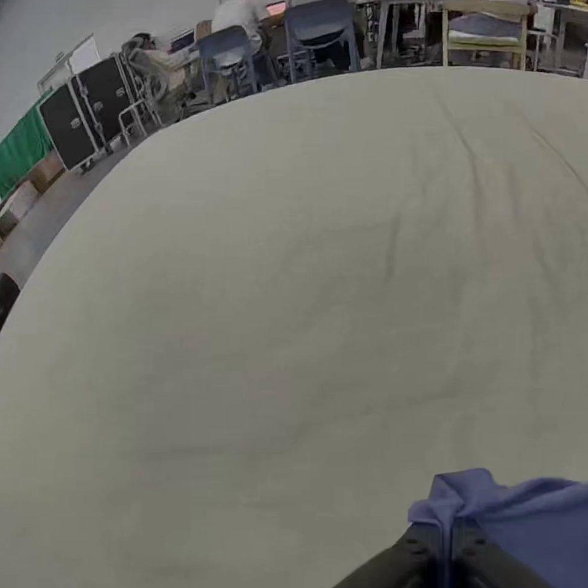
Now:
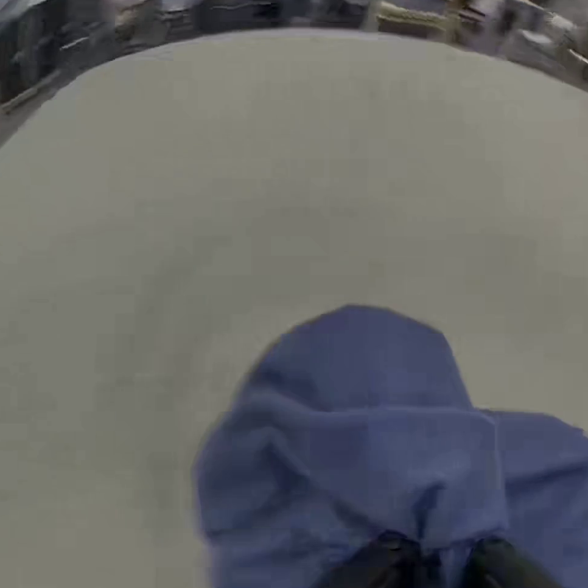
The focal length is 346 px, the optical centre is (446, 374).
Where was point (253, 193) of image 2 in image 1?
[536, 408]
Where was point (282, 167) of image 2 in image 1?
[554, 345]
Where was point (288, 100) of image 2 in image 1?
[480, 191]
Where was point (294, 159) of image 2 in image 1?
[563, 324]
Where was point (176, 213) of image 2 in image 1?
[413, 452]
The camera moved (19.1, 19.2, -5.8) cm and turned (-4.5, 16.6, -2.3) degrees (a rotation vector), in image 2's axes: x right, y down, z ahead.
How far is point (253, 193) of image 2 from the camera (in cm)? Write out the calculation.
Same point in image 1: (536, 408)
Lens distortion: too large to triangulate
Depth ≈ 29.0 cm
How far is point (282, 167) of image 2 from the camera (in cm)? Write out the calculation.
Same point in image 1: (554, 345)
Lens distortion: too large to triangulate
Depth ≈ 31.6 cm
